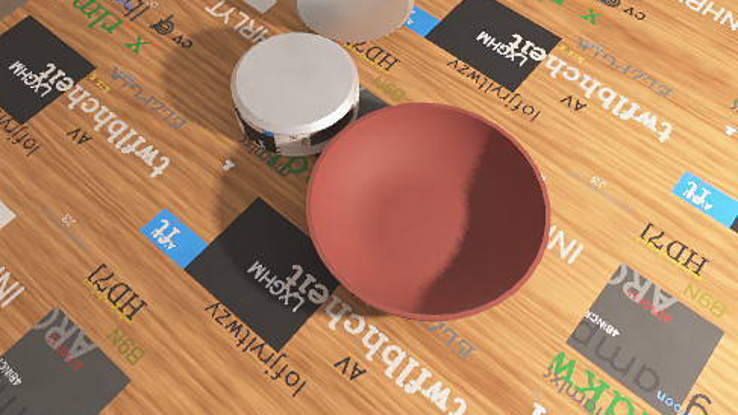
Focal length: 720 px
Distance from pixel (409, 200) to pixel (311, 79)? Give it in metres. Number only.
0.10
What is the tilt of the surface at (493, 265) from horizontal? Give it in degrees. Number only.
35
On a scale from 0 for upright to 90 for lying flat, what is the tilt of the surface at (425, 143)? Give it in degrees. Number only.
47
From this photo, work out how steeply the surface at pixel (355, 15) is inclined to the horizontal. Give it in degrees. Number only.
90
